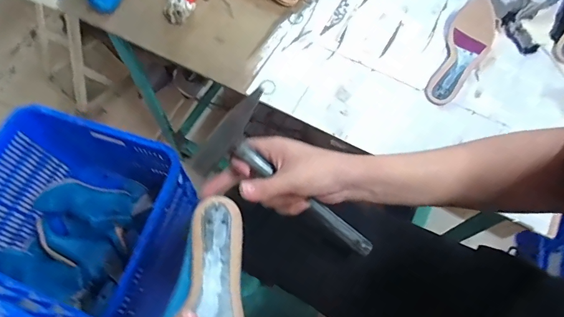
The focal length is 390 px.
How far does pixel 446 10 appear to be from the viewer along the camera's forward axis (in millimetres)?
818

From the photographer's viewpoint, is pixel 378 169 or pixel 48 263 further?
pixel 48 263

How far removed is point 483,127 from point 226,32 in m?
0.513

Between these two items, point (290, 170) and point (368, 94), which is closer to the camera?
point (290, 170)

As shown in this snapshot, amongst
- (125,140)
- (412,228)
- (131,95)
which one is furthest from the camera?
(131,95)

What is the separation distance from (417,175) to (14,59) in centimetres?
196.5

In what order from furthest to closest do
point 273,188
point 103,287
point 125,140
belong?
point 103,287 → point 125,140 → point 273,188

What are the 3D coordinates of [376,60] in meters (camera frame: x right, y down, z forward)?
(0.178, -0.186, 0.750)

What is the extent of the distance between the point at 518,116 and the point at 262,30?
501 mm

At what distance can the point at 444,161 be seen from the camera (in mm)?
430

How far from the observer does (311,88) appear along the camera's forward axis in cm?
72.3

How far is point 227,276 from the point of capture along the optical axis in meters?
0.364

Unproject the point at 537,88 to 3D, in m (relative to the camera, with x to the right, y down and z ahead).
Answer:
(0.477, -0.131, 0.742)

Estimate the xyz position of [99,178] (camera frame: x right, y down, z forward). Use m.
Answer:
(-0.530, 0.058, 1.117)

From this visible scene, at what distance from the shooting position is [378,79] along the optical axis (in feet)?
2.397

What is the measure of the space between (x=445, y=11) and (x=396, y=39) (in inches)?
5.55

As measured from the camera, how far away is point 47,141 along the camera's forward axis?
3.225 ft

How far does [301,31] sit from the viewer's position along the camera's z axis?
2.538 feet

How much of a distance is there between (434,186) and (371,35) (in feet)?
1.448

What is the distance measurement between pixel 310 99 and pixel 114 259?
0.696m

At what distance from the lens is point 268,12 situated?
0.793 m

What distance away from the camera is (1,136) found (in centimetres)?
91.3
